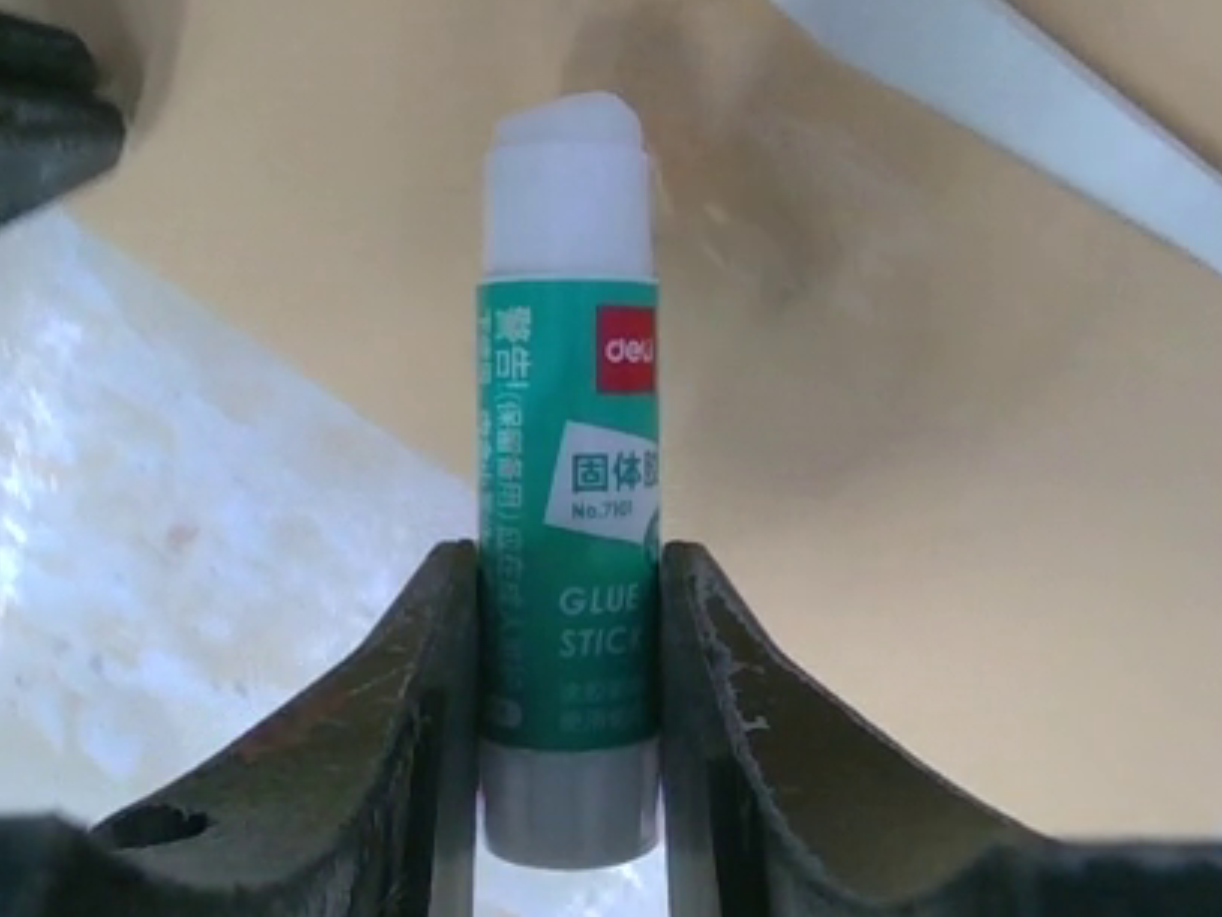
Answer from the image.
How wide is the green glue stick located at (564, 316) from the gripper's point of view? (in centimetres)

1.8

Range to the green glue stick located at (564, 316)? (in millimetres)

130

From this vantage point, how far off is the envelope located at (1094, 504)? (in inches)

6.5

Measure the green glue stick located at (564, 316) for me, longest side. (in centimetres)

7.7

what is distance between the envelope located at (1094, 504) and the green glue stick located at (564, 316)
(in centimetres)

7.8

